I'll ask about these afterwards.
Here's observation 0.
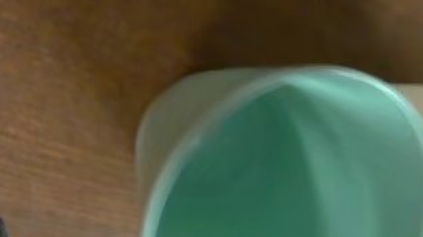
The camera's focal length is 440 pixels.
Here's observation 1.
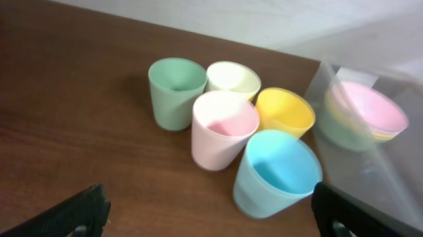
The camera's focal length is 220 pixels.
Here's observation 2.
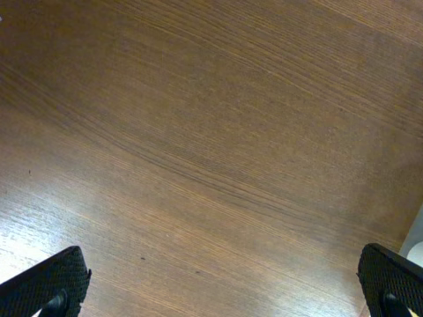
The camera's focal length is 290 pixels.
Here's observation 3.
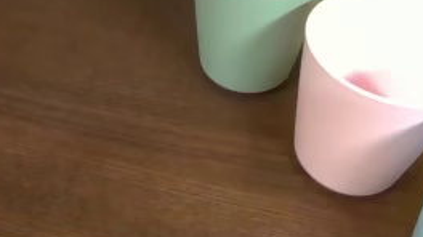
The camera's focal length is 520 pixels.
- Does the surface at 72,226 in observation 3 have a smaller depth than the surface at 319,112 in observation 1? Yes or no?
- yes
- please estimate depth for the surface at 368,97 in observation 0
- 110 mm
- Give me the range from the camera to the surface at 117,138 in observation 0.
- 172 mm
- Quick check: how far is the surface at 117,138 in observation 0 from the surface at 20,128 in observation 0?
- 35 mm
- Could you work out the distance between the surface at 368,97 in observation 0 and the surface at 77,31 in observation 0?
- 105 mm
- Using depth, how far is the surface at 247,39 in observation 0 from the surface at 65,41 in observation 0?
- 71 mm
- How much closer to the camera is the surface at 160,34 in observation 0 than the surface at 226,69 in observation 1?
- 151 mm
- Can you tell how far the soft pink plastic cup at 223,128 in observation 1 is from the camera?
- 301 mm
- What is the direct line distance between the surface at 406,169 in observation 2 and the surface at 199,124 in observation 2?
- 273 mm
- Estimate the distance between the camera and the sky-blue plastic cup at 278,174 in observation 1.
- 265 mm
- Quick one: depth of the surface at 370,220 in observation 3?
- 271 mm
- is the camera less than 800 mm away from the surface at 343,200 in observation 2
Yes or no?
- yes
